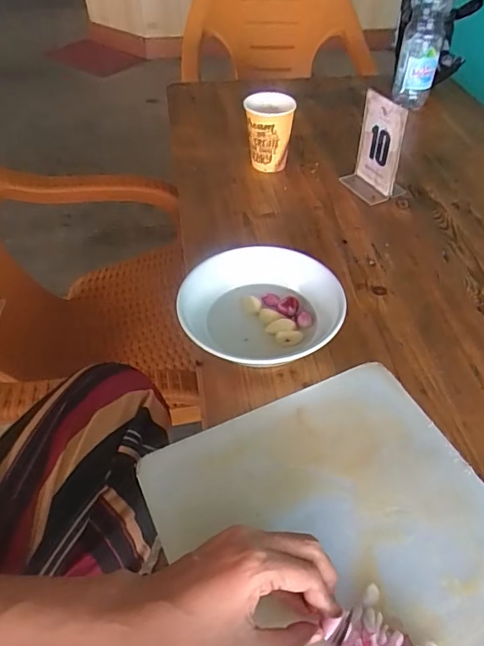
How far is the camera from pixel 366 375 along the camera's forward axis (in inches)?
17.55

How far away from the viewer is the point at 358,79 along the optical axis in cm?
96.7

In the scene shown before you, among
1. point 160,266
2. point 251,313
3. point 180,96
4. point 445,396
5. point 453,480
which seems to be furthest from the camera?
point 160,266

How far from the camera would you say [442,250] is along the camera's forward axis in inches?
23.31

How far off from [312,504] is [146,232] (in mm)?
1520

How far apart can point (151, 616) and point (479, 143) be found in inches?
32.02

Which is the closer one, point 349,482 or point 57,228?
point 349,482

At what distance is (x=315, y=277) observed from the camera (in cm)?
49.6

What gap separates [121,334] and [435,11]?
0.795 meters

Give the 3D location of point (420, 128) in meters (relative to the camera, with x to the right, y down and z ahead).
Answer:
(0.301, -0.325, 0.812)

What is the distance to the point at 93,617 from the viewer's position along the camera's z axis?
10.66 inches

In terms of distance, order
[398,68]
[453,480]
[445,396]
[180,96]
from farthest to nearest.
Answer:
[180,96]
[398,68]
[445,396]
[453,480]

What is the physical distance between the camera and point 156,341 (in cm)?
98.3

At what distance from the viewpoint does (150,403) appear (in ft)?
1.538

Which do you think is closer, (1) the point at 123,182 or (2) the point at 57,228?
(1) the point at 123,182

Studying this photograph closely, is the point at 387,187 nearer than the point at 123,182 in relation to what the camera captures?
Yes

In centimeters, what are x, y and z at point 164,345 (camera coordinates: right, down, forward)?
(-15.3, 4.6, 97.1)

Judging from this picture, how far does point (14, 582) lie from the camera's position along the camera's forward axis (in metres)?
0.297

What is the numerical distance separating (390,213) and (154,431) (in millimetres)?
426

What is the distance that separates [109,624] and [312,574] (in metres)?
0.121

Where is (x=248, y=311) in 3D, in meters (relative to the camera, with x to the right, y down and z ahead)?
(0.008, -0.011, 0.500)

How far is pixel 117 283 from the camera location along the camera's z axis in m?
1.073

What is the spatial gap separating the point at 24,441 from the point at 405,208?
542 millimetres
